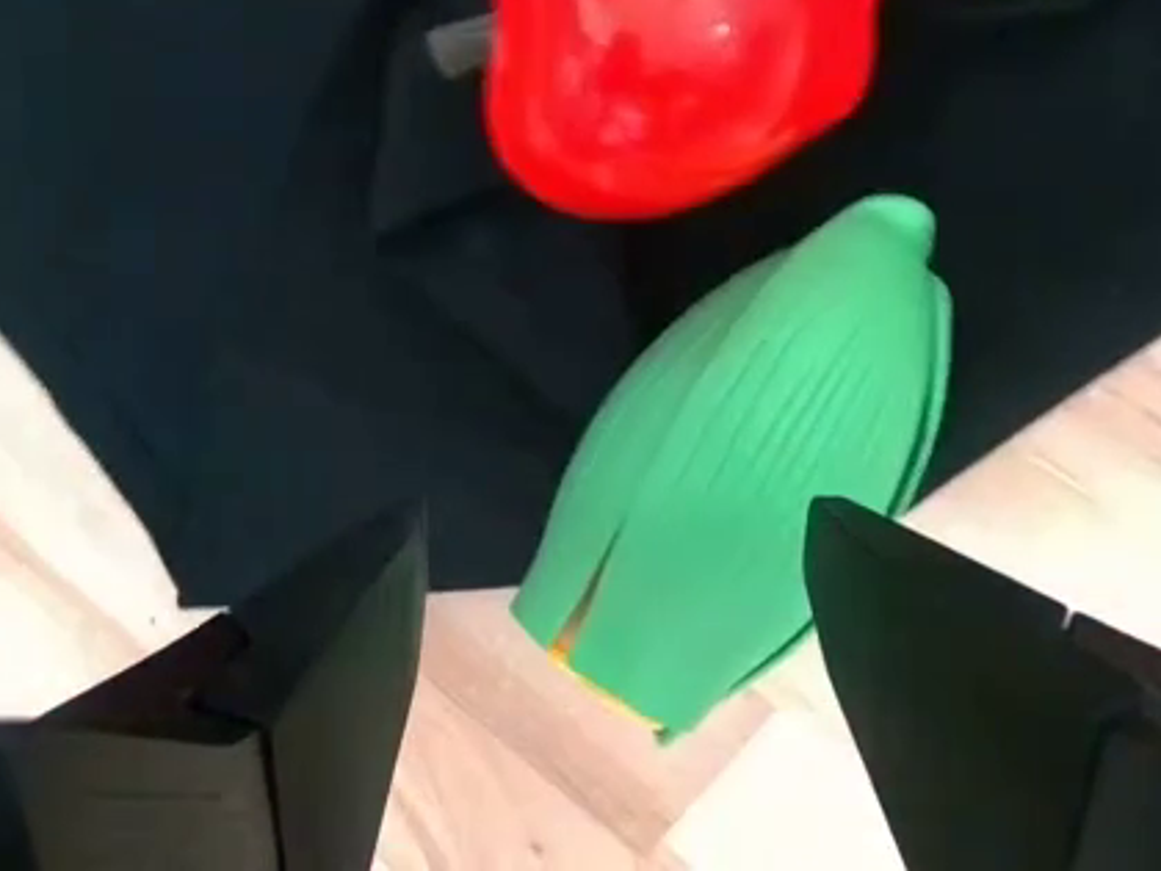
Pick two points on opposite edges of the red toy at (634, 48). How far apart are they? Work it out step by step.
True span ≈ 5.6 cm
Edges: (487, 48), (877, 48)
Span in the image = 877 − 487 = 390 px
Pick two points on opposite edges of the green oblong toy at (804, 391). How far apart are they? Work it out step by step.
True span ≈ 8.8 cm
Edges: (578, 676), (933, 231)
Span in the image = √((933 − 578)² + (676 − 231)²) = 569 px
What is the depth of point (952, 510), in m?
0.162
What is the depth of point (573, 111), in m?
0.123
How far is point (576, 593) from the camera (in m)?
0.130
